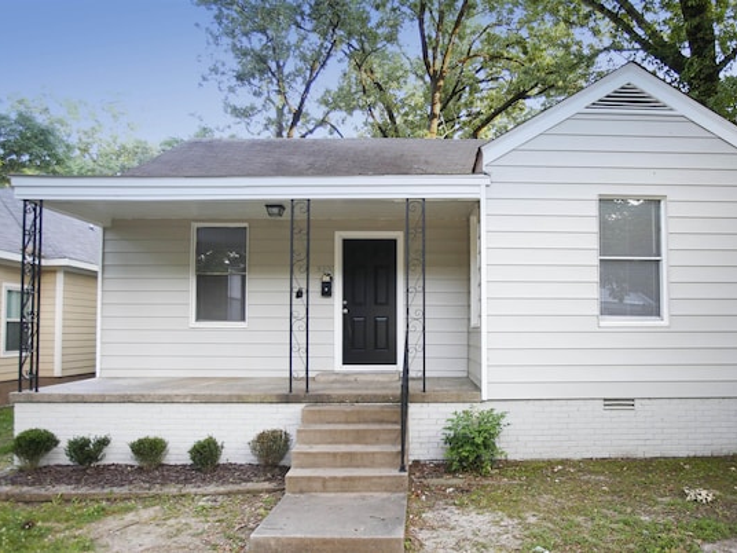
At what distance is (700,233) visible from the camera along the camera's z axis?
591 centimetres

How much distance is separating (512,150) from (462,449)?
10.4 ft

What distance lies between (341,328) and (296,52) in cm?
1439

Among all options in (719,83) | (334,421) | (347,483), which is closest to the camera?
(347,483)

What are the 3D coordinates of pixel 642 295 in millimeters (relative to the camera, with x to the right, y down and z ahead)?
(3012, 204, 5975)

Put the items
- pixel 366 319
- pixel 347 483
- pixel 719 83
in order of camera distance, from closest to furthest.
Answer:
pixel 347 483, pixel 366 319, pixel 719 83

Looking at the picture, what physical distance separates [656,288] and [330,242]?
163 inches

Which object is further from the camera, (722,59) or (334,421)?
(722,59)

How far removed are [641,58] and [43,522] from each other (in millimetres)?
13060

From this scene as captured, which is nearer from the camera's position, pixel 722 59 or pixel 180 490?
pixel 180 490

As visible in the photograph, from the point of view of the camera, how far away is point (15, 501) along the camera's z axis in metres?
5.06

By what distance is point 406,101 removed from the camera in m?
19.8

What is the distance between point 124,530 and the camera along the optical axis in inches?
169

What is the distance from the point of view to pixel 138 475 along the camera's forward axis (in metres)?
5.60

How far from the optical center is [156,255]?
7855 mm

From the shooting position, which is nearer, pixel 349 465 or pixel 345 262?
pixel 349 465

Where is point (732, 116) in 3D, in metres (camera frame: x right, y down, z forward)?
(5.97, -2.63, 8.88)

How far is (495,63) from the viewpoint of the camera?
18738 millimetres

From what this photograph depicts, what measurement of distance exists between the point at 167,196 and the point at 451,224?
12.0 ft

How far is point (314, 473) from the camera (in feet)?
15.5

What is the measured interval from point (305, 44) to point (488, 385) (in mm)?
16528

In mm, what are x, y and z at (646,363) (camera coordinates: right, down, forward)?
(2994, 939, 5850)

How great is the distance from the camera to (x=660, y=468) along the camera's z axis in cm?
543
